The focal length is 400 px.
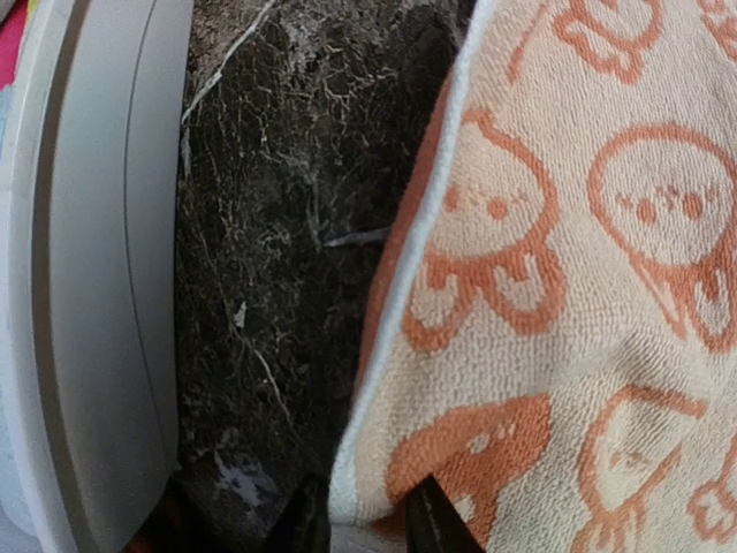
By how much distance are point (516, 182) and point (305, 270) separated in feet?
0.224

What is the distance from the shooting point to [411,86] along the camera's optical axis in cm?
11.4

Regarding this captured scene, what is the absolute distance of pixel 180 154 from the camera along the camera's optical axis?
0.141 meters

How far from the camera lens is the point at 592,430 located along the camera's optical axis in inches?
3.16

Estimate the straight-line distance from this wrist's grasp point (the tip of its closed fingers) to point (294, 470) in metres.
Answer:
0.044

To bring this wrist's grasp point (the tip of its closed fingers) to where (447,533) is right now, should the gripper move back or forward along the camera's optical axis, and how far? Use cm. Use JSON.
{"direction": "back", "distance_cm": 3.2}

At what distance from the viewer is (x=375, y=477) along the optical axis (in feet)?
0.266

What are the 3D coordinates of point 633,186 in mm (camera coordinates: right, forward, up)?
(79, 93, 26)

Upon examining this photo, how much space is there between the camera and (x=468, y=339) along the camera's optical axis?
0.090 metres

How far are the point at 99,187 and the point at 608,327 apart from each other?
13.3cm

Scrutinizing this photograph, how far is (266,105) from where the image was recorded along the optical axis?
0.129 m

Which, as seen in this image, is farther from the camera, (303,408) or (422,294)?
(303,408)

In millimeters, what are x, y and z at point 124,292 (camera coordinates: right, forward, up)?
(-68, 101, -4)

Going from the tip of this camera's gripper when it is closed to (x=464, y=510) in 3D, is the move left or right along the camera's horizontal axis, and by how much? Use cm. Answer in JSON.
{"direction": "right", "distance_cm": 2.3}

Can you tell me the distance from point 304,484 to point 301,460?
47mm

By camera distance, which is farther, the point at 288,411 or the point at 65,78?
the point at 288,411

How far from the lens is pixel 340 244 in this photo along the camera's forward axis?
12.1 cm

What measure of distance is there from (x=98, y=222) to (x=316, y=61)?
8.9 cm

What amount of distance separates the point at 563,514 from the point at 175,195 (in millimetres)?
165

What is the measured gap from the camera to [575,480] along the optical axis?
79 mm

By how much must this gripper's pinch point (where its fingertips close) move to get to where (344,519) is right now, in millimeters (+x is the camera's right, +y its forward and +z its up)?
(-6, -13, -2)

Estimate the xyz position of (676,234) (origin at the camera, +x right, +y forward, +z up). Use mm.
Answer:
(93, 89, 13)

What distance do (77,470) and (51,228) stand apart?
5.8 centimetres

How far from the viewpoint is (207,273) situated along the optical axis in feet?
0.445

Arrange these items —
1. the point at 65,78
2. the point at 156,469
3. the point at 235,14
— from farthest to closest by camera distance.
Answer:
the point at 235,14 → the point at 156,469 → the point at 65,78

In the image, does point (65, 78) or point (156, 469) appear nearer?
point (65, 78)

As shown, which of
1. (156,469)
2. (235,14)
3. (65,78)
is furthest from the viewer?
(235,14)
